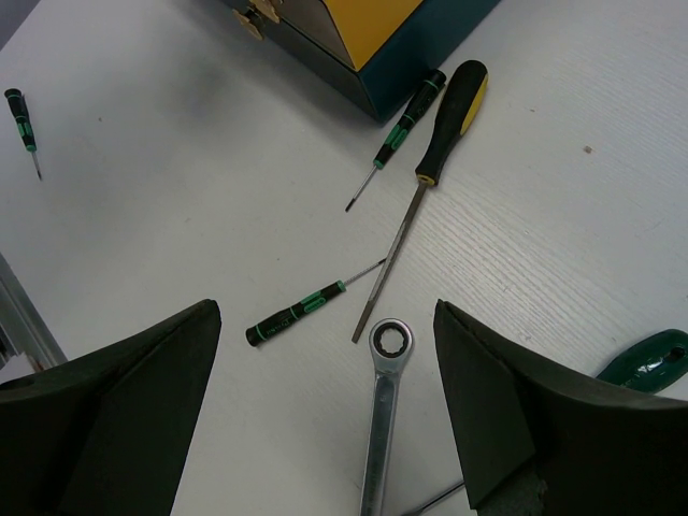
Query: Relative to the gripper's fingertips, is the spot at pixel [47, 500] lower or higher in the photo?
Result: lower
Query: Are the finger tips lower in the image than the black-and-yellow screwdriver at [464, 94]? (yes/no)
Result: yes
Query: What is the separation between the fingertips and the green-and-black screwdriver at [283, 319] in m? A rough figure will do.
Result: approx. 0.23 m
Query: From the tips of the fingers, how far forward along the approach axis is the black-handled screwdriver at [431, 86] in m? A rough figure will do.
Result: approx. 0.28 m
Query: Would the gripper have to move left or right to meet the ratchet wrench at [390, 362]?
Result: right
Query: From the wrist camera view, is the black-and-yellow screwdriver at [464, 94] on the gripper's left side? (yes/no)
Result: no
